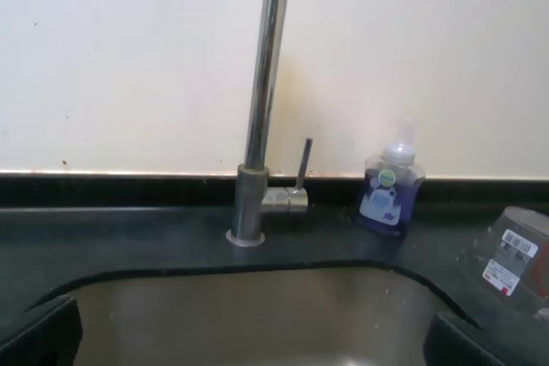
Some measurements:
Should the jaws be shifted right to match up with the soap bottle? Write 1 for yes and 0 for no. -> 1
Let me know the depth of the soap bottle. Answer in a sentence. -> The camera sees the soap bottle at a depth of 47.8 cm.
Distance from the end of the fingers to the faucet, please. Answer in a sentence. -> The separation between the fingertips and the faucet measures 32.2 cm.
